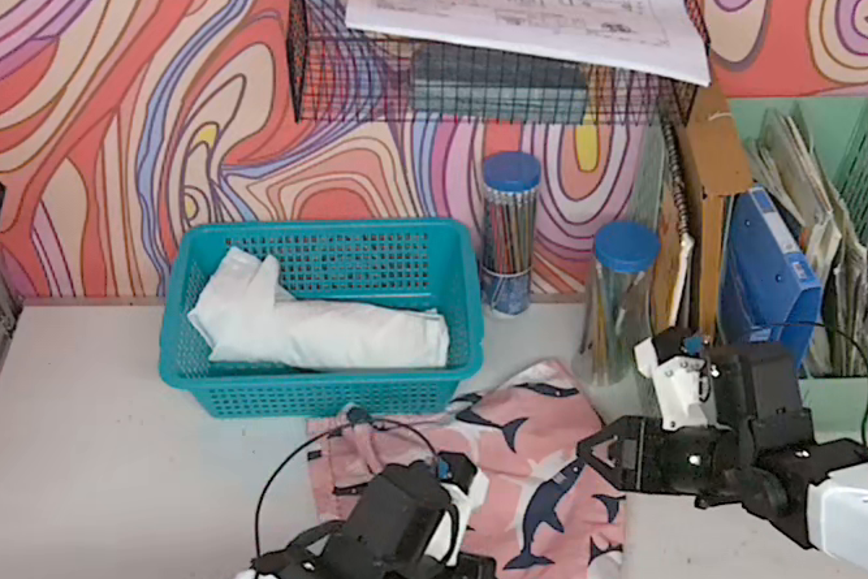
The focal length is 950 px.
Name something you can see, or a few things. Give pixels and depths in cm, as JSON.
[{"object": "blue lid pencil tube", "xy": [512, 203], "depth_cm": 109.3}, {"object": "stack of worn papers", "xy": [845, 335], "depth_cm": 102.0}, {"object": "white folded cloth", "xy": [244, 312], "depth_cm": 111.7}]
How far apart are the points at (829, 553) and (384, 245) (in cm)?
69.3
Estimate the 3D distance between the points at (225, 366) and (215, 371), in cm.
1.7
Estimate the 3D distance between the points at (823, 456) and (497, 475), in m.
0.406
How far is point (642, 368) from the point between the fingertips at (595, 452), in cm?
10.3
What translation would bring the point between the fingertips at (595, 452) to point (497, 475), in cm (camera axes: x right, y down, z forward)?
-8.5, 3.2, 10.9
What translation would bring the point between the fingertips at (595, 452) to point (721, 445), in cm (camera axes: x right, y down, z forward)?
7.6, -1.5, -14.4
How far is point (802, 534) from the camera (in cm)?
66.7
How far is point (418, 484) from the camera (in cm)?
70.4
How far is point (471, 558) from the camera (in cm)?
77.1
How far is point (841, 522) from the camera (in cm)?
63.0
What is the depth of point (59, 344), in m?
1.248
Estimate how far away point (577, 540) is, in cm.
98.8
